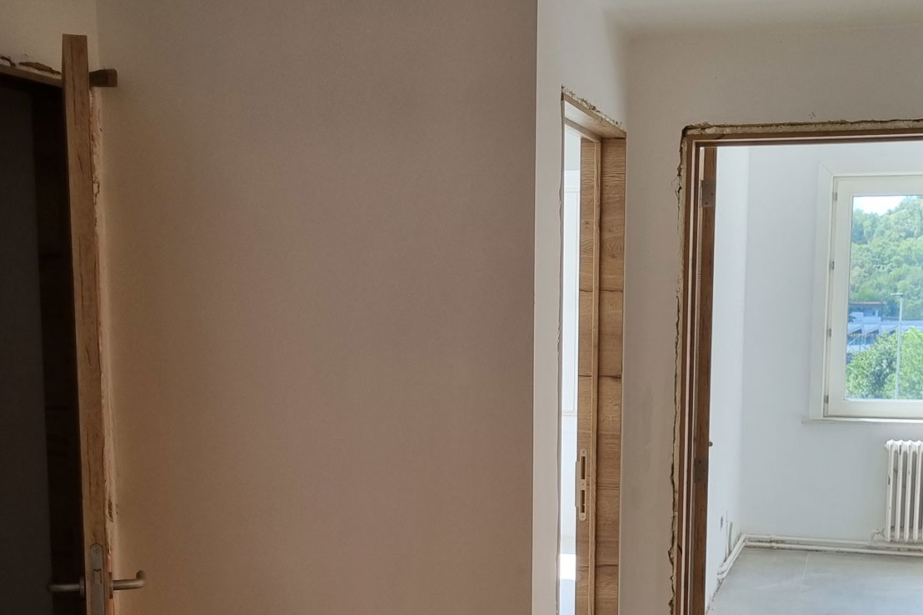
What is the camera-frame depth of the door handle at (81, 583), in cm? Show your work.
Edges: (49, 592), (144, 580)
Physical span across the line of sight ≈ 18.2 cm
Span in pixels = √((144 − 49)² + (592 − 580)²) = 96 px
Focal length ≈ 1330 px
Distance = focal length × physical span / span in pixels = 1330 × 18.2 / 96 = 252.1 cm
